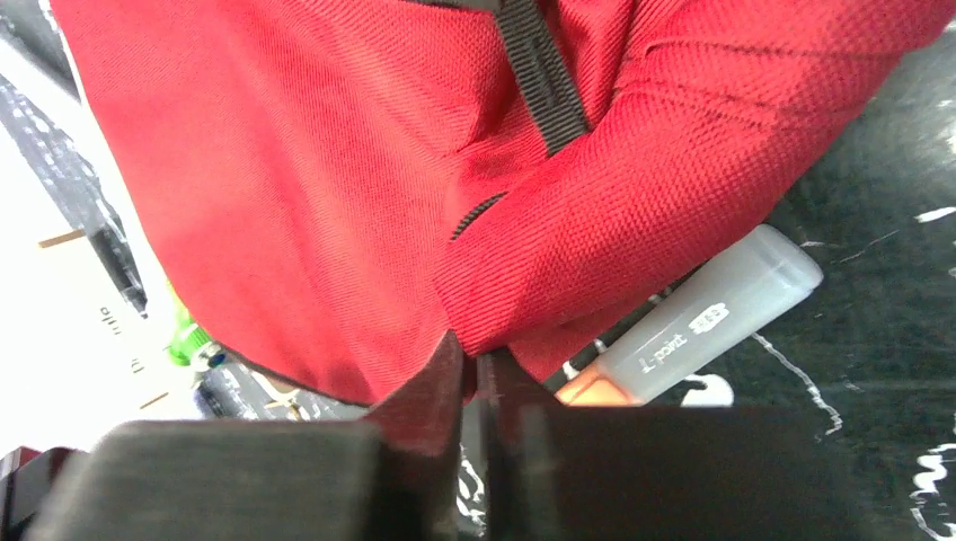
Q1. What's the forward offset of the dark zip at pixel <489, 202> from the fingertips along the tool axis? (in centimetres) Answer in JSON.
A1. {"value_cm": 1.8}

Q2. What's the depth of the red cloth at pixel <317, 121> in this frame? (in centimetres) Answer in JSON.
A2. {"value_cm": 18.8}

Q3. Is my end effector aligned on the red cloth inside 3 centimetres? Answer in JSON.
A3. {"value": false}

